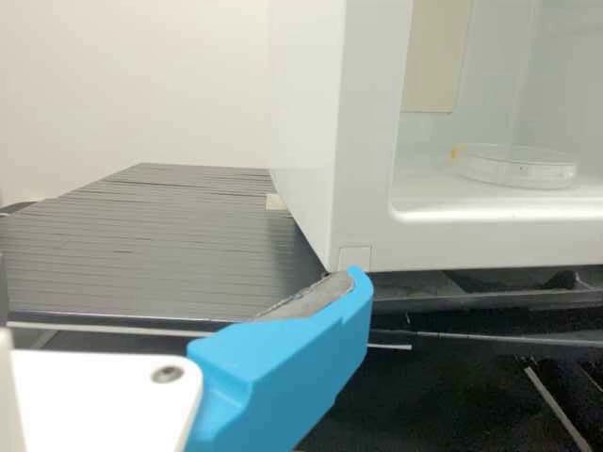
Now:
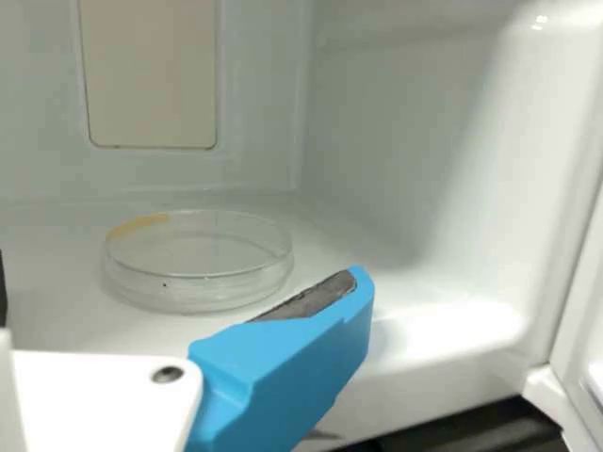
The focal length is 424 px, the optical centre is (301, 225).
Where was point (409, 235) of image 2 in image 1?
out of view
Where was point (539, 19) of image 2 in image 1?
out of view
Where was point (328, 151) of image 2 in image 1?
[550, 108]
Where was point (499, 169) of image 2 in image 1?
out of view
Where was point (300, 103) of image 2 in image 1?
[522, 73]
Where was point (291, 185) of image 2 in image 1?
[506, 140]
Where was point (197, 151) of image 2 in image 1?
[440, 111]
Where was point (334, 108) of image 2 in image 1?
[560, 75]
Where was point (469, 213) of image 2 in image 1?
out of view
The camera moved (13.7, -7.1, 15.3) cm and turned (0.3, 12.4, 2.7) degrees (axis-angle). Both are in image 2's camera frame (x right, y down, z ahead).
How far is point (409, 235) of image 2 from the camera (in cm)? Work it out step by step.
Match in image 1: out of view, so can't triangulate
Depth by eye ≈ 26.8 cm
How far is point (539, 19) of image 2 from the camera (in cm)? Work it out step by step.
Match in image 1: out of view, so can't triangulate
Depth by eye ≈ 17.6 cm
